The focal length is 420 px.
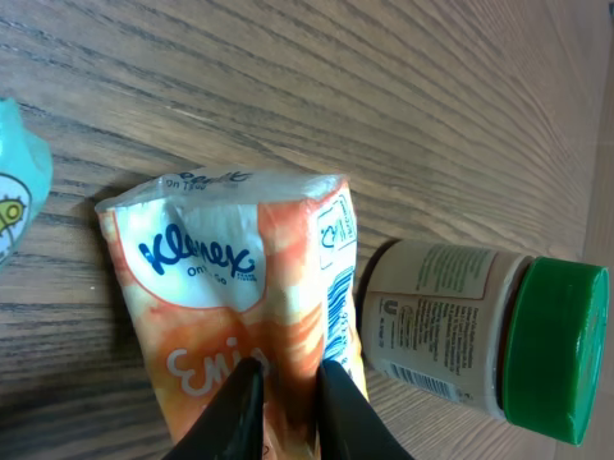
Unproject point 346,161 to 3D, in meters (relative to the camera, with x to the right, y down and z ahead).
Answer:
(0.016, -0.028, 0.169)

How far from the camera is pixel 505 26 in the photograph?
29.5cm

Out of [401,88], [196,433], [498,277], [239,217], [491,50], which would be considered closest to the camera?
[196,433]

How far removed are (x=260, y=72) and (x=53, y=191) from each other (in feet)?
0.233

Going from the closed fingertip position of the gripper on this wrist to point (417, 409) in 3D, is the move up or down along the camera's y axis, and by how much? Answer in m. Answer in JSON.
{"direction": "down", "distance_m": 0.073}

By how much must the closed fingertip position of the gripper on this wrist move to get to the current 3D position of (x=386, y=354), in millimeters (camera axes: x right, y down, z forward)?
(37, 18, 82)

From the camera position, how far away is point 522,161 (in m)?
0.360

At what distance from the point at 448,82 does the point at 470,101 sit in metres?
0.034

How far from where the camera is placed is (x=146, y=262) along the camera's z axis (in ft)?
0.299

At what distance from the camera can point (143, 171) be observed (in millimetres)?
104

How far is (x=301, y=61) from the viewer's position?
0.143 m

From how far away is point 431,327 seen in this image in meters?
0.161

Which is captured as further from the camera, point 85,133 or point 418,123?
point 418,123

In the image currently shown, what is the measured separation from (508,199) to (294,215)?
1.011 feet

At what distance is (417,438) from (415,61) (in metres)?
0.216

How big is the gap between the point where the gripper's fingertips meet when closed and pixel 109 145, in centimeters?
7.0

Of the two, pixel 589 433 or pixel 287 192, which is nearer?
pixel 287 192

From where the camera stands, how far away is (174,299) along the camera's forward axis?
0.307 ft

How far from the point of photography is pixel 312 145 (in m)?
0.153

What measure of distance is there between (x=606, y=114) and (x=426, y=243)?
0.649 meters

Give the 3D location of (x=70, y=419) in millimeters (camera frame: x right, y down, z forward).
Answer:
(-56, 45, 97)

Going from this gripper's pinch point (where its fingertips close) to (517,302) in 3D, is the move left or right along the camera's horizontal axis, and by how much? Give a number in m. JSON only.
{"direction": "right", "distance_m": 0.076}

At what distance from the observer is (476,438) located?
34.4cm

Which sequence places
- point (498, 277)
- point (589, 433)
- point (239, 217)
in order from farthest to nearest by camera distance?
1. point (589, 433)
2. point (498, 277)
3. point (239, 217)

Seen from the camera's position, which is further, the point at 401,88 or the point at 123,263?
the point at 401,88

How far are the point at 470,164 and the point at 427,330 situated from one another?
148 mm

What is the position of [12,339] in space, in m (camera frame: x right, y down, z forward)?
(-0.063, 0.023, 0.086)
